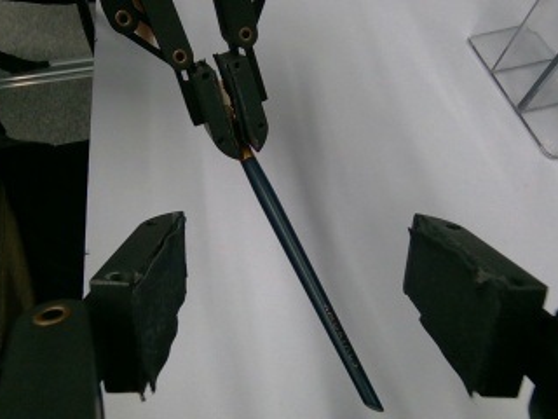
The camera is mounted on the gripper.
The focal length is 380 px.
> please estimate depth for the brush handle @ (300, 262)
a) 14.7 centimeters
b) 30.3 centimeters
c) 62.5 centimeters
a
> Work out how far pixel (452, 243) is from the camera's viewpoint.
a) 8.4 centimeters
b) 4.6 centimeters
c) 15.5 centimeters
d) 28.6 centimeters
a
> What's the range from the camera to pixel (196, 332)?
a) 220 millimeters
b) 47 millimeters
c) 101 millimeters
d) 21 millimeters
a
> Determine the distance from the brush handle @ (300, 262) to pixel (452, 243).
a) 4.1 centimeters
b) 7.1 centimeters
b
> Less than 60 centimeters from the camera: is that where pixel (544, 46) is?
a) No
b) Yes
b
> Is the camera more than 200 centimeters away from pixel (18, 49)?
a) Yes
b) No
b
